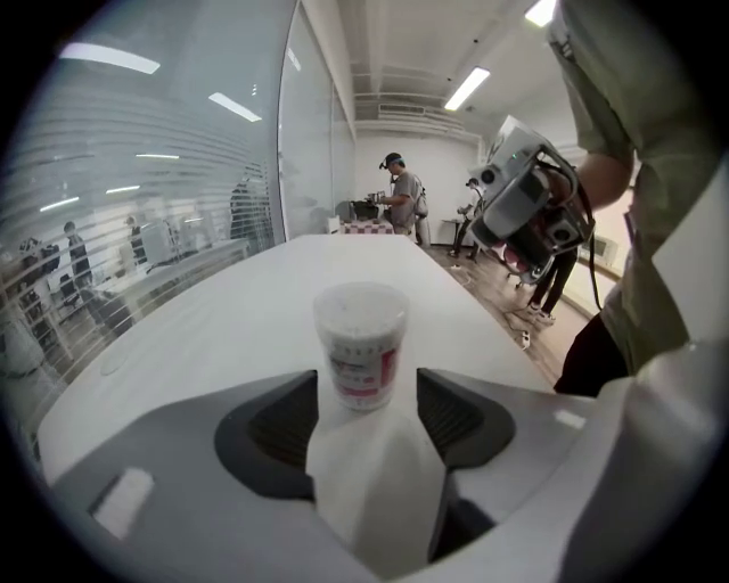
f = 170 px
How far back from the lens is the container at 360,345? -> 0.08 m.
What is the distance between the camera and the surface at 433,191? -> 3.26 m.
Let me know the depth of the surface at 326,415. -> 0.11 m.
